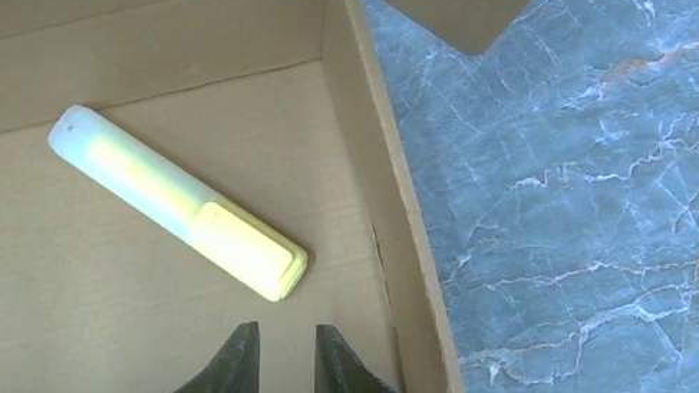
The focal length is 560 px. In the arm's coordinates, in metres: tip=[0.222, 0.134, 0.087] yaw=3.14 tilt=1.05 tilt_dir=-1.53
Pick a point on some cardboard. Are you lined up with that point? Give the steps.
Cardboard: pixel (12, 301)
Going straight down, the gripper lands at: (301, 346)
Error right in the image ≈ -0.119 m
Error up in the image ≈ 0.019 m
Image right, in the arm's axes = (cos(yaw), sin(yaw)) = (cos(3.14), sin(3.14)) = (-1.000, 0.002)
Image up, in the arm's axes = (-sin(yaw), cos(yaw)) = (-0.002, -1.000)
Move = error right × image right + error up × image up = -0.119 × (-1.000, 0.002) + 0.019 × (-0.002, -1.000) = (0.119, -0.019) m
Goal = tip + move = (0.222, 0.134) + (0.119, -0.019) = (0.341, 0.115) m
Distance to move = √(0.119² + (-0.019)²) = 0.121 m
Lined up (within 0.02 m)? 0.121 ≥ 0.02, so no
